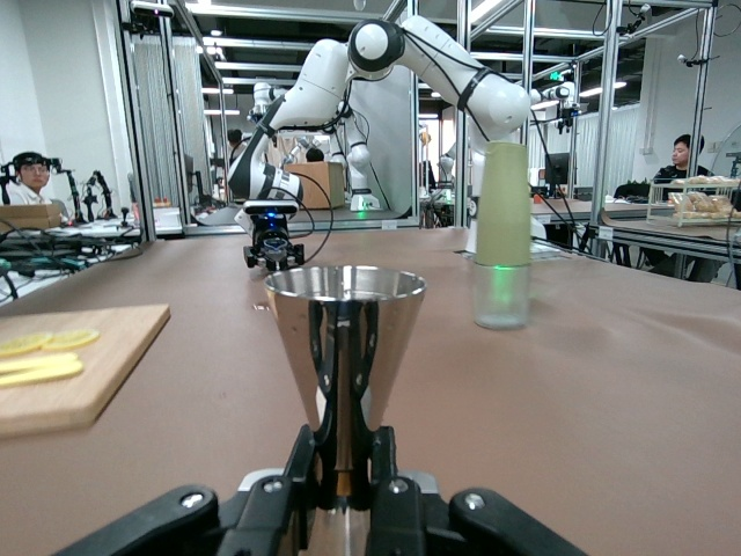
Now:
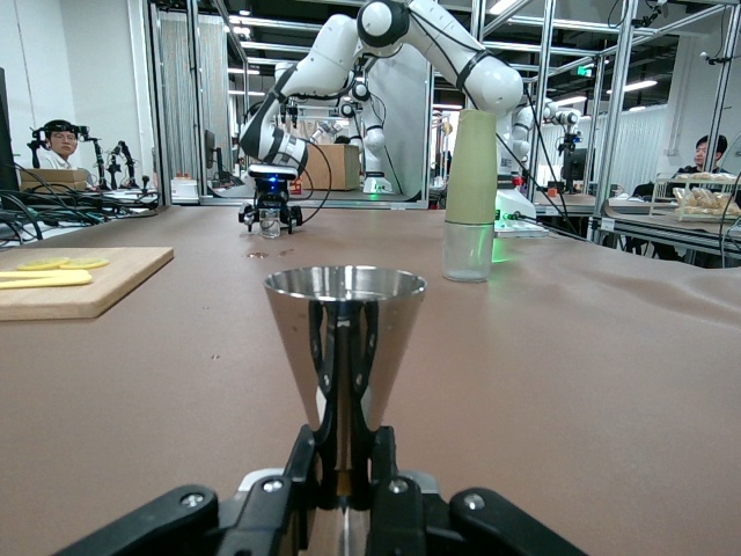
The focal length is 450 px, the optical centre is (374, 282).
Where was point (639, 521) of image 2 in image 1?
out of view
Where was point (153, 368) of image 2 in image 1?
hidden
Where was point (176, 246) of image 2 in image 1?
[171, 299]
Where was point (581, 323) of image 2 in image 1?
[657, 386]
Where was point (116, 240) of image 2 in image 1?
[102, 296]
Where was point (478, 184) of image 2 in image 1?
[513, 223]
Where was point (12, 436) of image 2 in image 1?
out of view
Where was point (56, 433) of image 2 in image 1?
out of view
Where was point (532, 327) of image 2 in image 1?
[605, 397]
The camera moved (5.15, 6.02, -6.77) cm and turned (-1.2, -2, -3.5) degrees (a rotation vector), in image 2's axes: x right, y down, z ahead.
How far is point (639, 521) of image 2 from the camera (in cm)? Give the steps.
In image 1: out of view, so can't triangulate
Estimated depth: about 20.1 cm
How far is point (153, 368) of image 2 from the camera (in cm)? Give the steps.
In image 1: hidden, so can't triangulate
Estimated depth: about 34.0 cm
